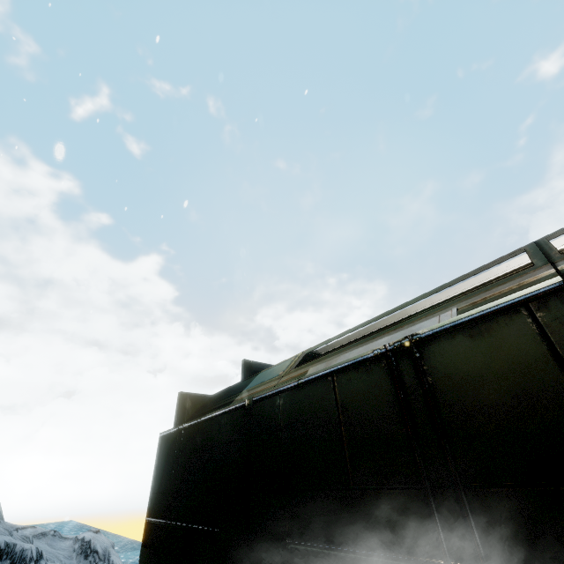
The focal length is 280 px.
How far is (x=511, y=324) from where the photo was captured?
1924mm

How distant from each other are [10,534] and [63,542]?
3.34m

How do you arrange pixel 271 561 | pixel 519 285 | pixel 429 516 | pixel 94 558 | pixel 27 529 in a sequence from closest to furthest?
pixel 429 516, pixel 519 285, pixel 271 561, pixel 94 558, pixel 27 529

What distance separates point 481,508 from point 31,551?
9785mm

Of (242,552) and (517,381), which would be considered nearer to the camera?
(517,381)

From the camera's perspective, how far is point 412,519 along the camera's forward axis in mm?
2012

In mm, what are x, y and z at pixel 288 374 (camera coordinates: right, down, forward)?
(105, 1473, 4469)

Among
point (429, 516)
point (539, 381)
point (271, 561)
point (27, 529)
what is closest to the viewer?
point (539, 381)

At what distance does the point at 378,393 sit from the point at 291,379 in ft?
6.12

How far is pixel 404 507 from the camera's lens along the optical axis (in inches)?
81.7

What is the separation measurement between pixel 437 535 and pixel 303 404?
1556 millimetres

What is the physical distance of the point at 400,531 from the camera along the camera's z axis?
2047mm

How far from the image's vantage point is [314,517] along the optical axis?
2627 mm

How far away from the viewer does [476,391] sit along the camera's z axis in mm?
1959

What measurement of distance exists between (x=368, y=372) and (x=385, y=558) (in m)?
1.32

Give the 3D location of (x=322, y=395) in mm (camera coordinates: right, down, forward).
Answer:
(429, 1212, 3018)

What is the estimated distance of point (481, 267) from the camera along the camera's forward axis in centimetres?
326

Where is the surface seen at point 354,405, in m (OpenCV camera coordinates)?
(0.69, 1.17, 2.67)

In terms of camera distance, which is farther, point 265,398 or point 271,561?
point 265,398

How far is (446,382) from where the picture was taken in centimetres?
212

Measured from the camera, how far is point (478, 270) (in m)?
3.25

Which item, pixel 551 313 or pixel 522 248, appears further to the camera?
pixel 522 248

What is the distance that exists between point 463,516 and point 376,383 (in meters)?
1.00
